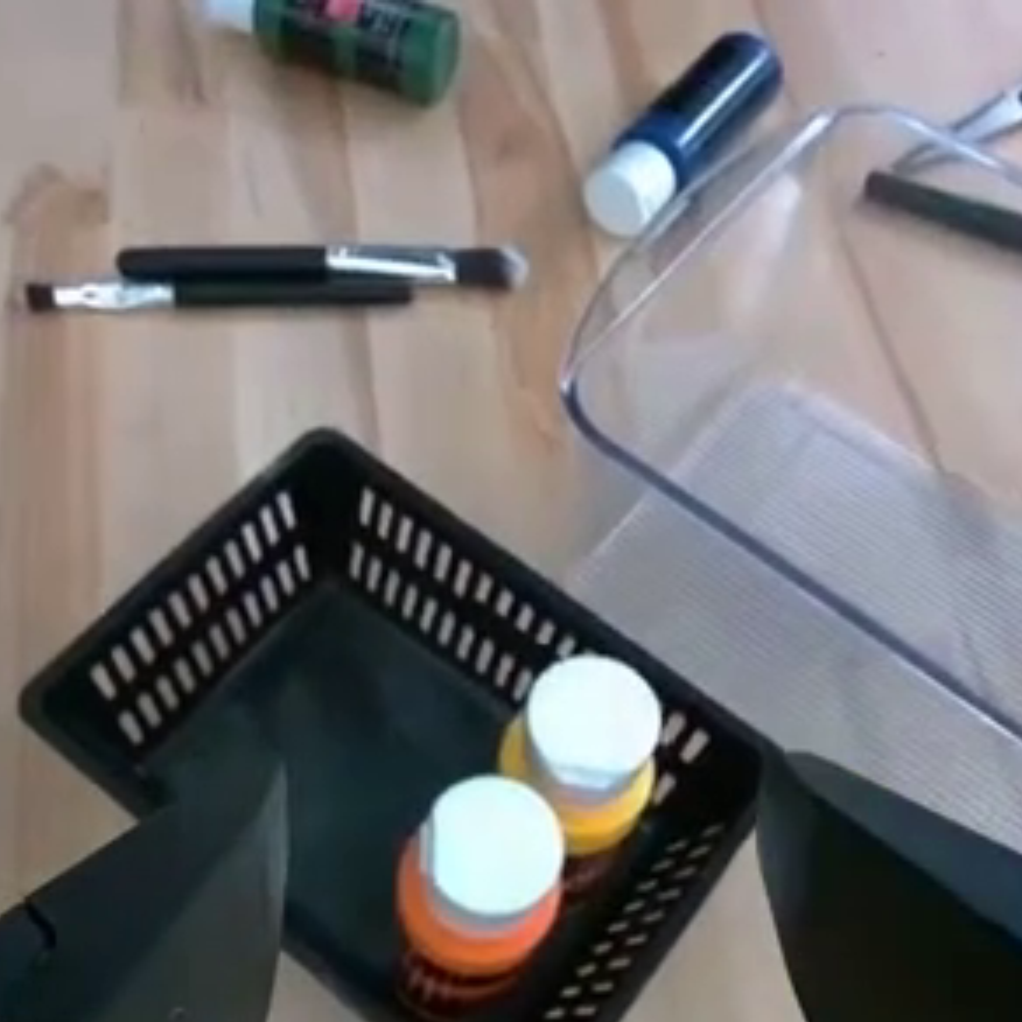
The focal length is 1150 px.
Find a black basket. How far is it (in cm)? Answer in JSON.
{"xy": [204, 631], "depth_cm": 31.3}
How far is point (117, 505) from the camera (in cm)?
36.0
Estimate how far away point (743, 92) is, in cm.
43.3
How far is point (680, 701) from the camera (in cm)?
28.4
